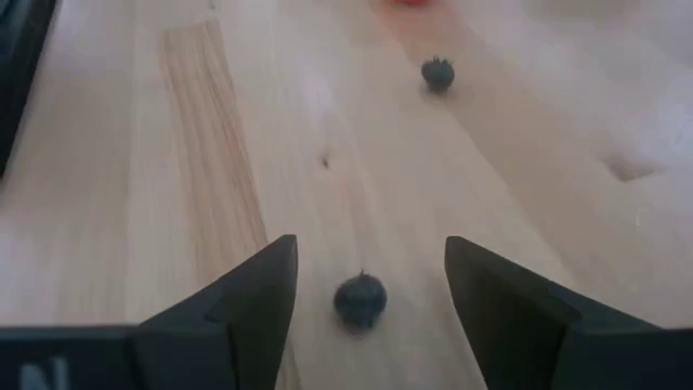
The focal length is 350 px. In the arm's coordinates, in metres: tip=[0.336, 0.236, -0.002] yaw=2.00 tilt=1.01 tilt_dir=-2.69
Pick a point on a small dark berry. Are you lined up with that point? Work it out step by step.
Small dark berry: at (360, 296)
Going straight down, the gripper lands at: (378, 274)
Gap right in the picture: about -0.006 m
Gap up in the picture: about -0.009 m
Picture right, in the arm's axes = (cos(yaw), sin(yaw)) = (cos(2.00), sin(2.00)) = (-0.416, 0.909)
Picture up, in the arm's axes = (-sin(yaw), cos(yaw)) = (-0.909, -0.416)
Move = gap right * picture right + gap up * picture up = -0.006 * (-0.416, 0.909) + (-0.009) * (-0.909, -0.416) = (0.011, -0.002) m
New position = tip + move = (0.336, 0.236) + (0.011, -0.002) = (0.347, 0.234) m
Length of the move = sqrt(0.011^2 + (-0.002)^2) = 0.011 m
Lined up (within 0.02 m)? 0.011 < 0.02, so yes
